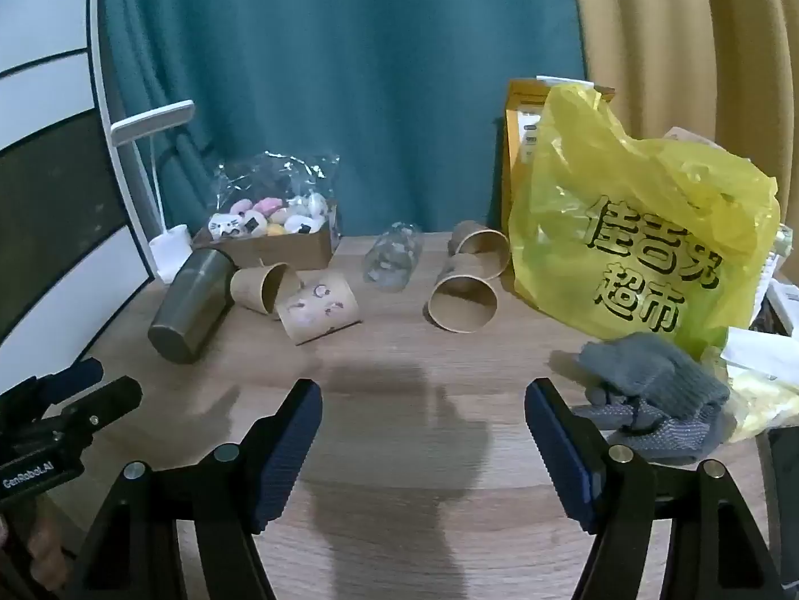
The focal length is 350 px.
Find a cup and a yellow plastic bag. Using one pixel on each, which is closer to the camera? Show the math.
Cup: pixel (325, 306), depth ≈ 36.7 cm
Yellow plastic bag: pixel (628, 234), depth ≈ 32.6 cm
Comparison: 32.6 < 36.7
Closer to the camera: yellow plastic bag
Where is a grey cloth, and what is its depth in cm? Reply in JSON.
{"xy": [662, 406], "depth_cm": 21.8}
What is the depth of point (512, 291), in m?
0.445
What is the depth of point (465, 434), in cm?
27.7
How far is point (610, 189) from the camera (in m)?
0.324
